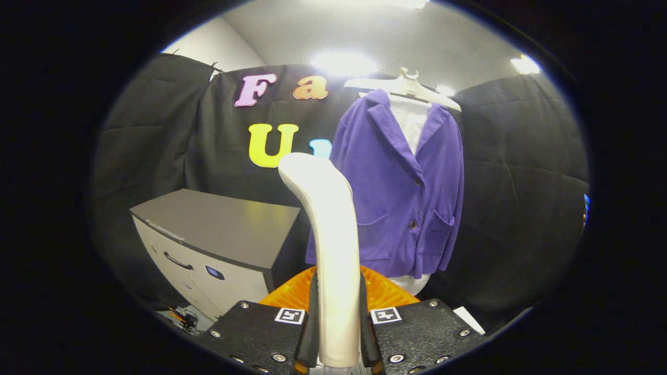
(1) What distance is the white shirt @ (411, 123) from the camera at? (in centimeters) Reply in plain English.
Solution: The distance between the lens and the white shirt @ (411, 123) is 38.7 cm.
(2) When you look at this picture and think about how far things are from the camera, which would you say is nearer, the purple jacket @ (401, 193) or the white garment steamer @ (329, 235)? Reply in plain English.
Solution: In this photo, of the purple jacket @ (401, 193) and the white garment steamer @ (329, 235), the one closer to the camera is the white garment steamer.
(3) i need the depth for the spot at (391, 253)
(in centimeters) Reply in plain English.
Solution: The camera sees the spot at (391, 253) at a depth of 39.5 cm.
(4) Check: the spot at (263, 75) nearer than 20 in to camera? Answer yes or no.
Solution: No.
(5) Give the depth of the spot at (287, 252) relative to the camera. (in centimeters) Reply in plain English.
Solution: The camera sees the spot at (287, 252) at a depth of 32.5 cm.
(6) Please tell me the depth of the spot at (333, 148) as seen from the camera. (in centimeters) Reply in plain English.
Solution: From the lens, the spot at (333, 148) is about 42.3 cm away.
